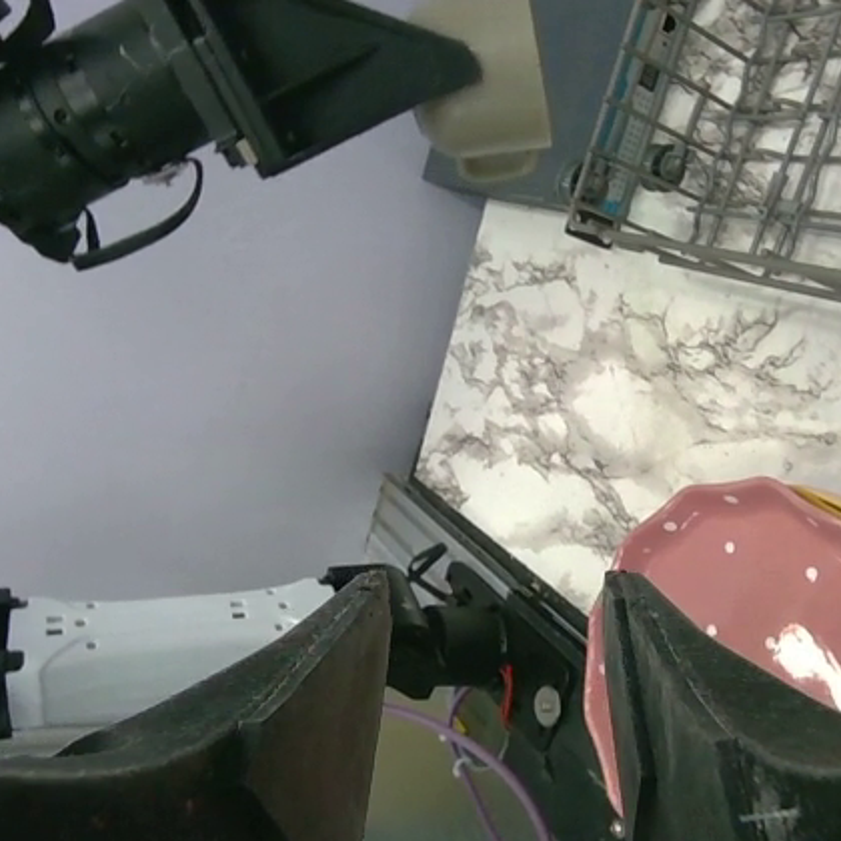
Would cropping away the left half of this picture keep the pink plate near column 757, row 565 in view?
yes

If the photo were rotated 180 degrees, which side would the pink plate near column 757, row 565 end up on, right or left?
left

